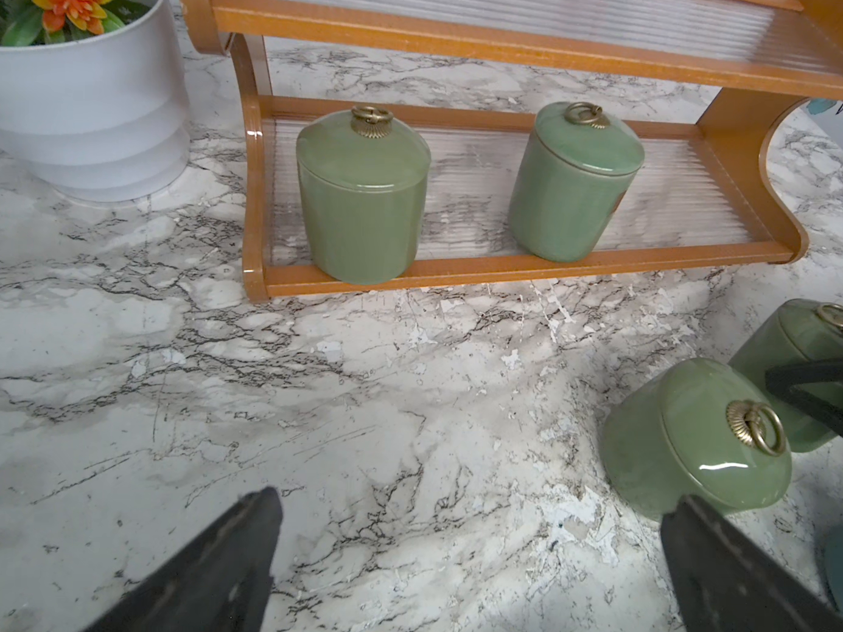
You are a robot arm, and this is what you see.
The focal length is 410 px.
**Question:** Would a gripper starting at the left edge of the image have more or less risk of hitting the sage green canister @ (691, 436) than one at the right edge?
**Answer:** less

**Question:** Turning the camera which way, right or left, would succeed in moving the sage green canister toward the centre of the frame?
**Answer:** right

**Question:** If the arm reached for the image centre instead of the flower pot @ (83, 107), which way would it be off from the flower pot @ (83, 107), right or left?
**Answer:** right

